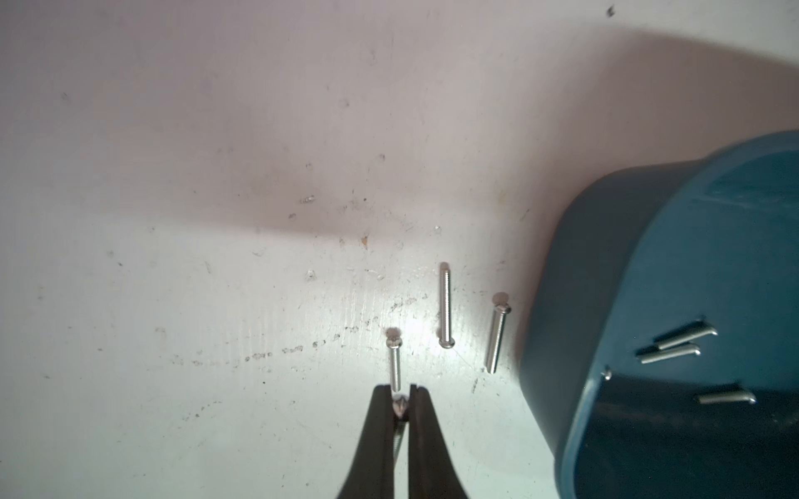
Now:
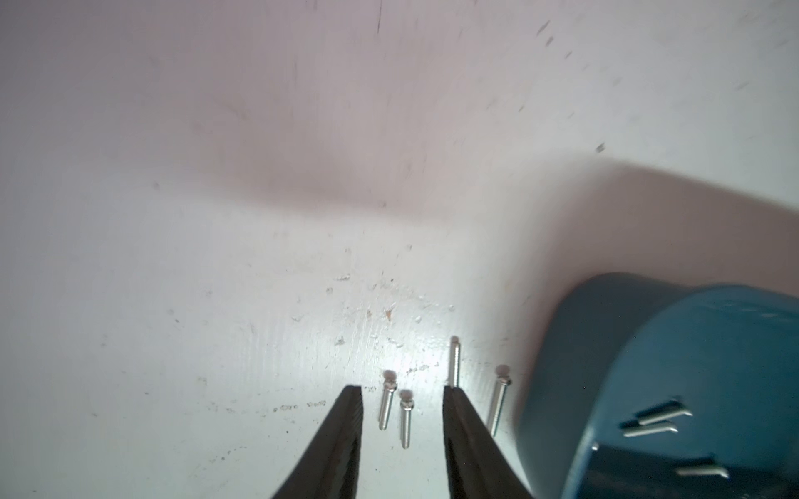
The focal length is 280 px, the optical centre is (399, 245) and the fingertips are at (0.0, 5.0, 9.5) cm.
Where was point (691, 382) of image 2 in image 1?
[716, 299]
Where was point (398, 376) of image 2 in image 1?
[381, 313]
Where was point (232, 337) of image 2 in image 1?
[186, 279]
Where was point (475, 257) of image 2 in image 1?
[461, 166]
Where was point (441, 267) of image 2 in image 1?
[422, 181]
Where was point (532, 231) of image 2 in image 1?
[528, 128]
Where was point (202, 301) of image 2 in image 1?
[146, 239]
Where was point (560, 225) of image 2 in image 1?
[562, 118]
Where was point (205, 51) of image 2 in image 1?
out of view
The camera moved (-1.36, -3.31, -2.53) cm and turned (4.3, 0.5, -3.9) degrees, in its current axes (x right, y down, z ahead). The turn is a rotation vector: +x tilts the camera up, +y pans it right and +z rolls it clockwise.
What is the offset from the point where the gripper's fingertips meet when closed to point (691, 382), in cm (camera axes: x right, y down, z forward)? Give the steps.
In image 1: (716, 299)
Lens distortion: small, but non-square pixels can throw off triangulation
Depth ≈ 19.4 cm
Right of the camera ≈ 20.3 cm
Down from the camera ≈ 9.0 cm
Offset = (right, down, depth) − fingertips = (20.3, 9.0, 19.4) − (0.0, 5.0, 9.5) = (20.3, 4.0, 9.9) cm
Between the fingers? no
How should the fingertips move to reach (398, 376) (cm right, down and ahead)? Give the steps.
In image 1: (381, 313)
Lens distortion: small, but non-square pixels can throw off triangulation
Depth ≈ 18.4 cm
Right of the camera ≈ -0.1 cm
Down from the camera ≈ 8.1 cm
Offset = (right, down, depth) − fingertips = (-0.1, 8.1, 18.4) − (0.0, 5.0, 9.5) = (-0.1, 3.1, 8.9) cm
Between the fingers? no
